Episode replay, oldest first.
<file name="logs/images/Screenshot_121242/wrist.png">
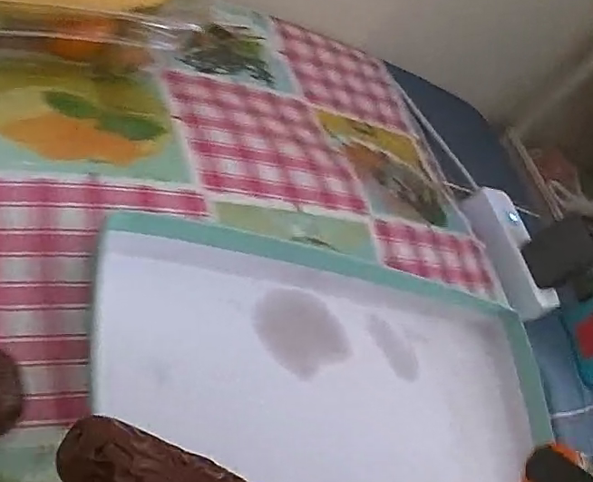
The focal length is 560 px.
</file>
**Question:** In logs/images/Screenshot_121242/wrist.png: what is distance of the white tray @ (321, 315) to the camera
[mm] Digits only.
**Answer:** 300

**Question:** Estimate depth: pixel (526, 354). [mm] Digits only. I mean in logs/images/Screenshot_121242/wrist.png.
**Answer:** 360

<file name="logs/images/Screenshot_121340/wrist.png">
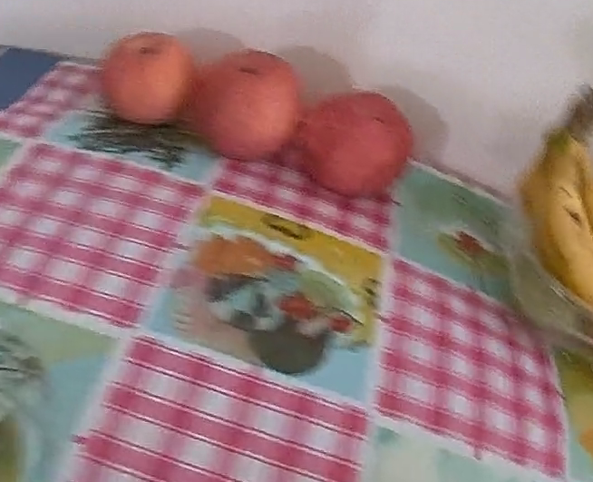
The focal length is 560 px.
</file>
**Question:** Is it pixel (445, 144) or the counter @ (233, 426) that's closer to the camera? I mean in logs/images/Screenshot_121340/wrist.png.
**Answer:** counter @ (233, 426)

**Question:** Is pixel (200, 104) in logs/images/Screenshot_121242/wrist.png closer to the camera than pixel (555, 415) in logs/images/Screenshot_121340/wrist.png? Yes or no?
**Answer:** No

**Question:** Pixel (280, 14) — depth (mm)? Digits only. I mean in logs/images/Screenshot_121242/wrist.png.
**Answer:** 503

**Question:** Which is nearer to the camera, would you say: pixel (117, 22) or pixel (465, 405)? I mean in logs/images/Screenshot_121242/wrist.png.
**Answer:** pixel (117, 22)

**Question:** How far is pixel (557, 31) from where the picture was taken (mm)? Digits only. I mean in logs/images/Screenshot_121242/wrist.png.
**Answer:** 607

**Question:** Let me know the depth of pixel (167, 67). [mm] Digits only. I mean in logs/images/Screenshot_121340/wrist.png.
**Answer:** 365

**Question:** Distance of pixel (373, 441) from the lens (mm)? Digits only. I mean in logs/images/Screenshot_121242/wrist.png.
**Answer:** 272

